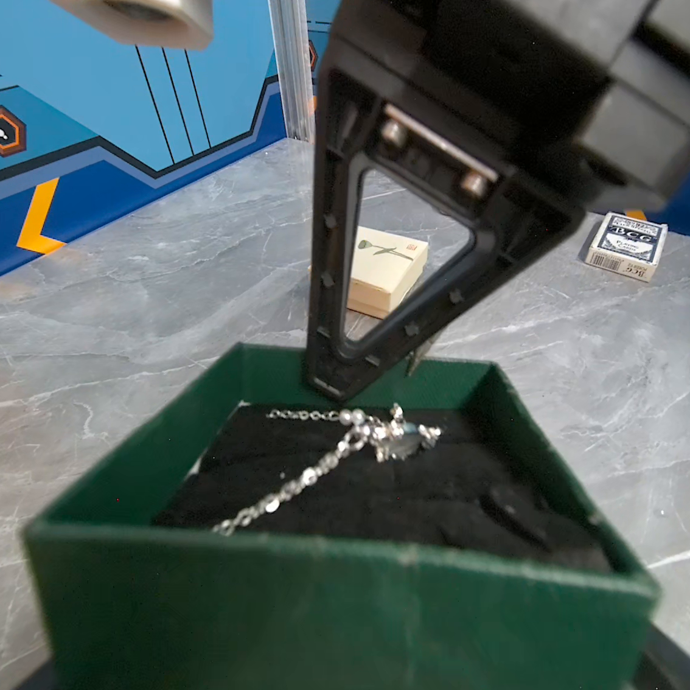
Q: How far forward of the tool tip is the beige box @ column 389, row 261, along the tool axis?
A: 0.326 m
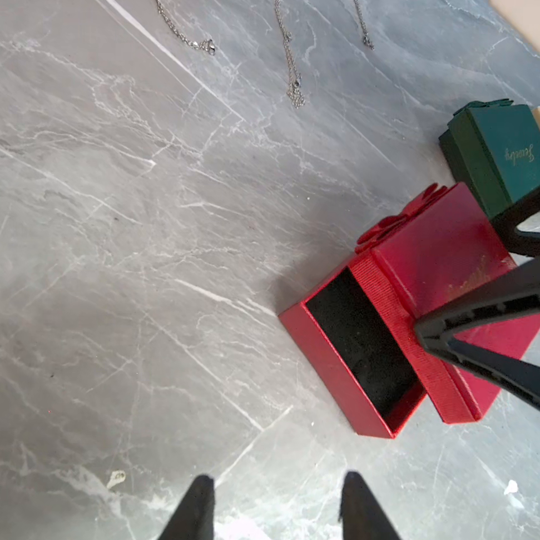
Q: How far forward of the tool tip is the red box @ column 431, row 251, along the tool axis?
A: 0.102 m
